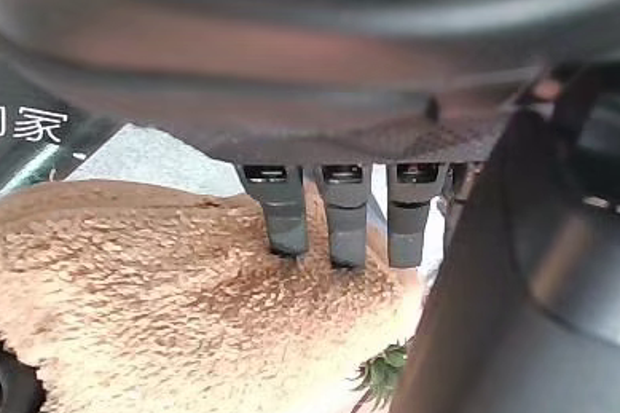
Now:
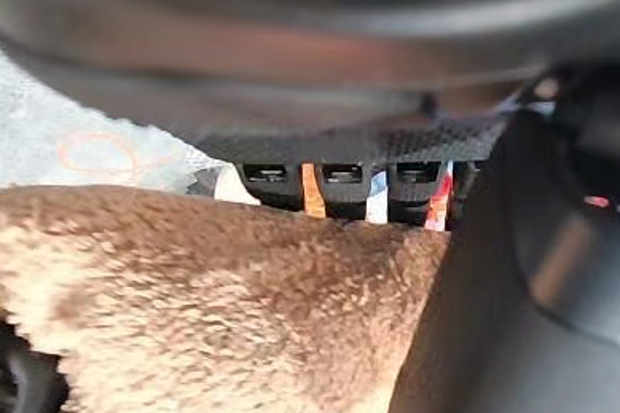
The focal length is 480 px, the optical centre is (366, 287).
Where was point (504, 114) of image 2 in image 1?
on the gripper
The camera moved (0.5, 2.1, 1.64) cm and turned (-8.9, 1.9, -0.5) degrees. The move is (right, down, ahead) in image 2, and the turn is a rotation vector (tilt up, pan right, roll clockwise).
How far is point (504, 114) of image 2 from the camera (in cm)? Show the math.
In image 1: it moves with the camera, so can't triangulate
Estimated depth ≈ 6.2 cm
